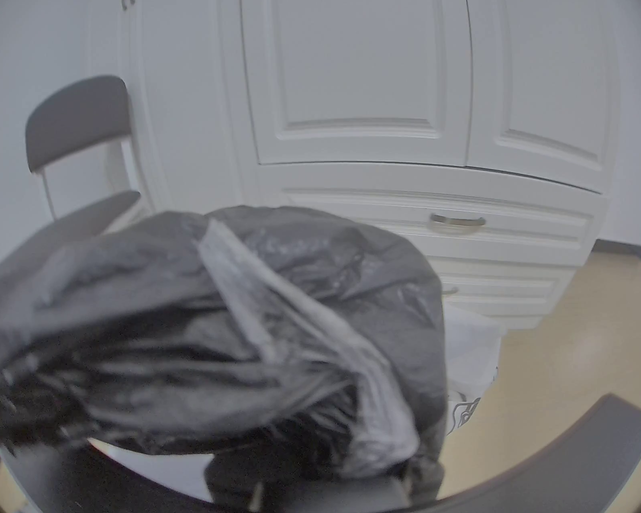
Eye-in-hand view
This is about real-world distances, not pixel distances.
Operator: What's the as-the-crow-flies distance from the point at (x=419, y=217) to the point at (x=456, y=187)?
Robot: roughly 8.8 centimeters
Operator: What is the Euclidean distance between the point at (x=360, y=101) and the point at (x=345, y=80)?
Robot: roughly 4.3 centimeters
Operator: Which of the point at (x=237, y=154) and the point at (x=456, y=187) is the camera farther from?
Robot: the point at (x=237, y=154)
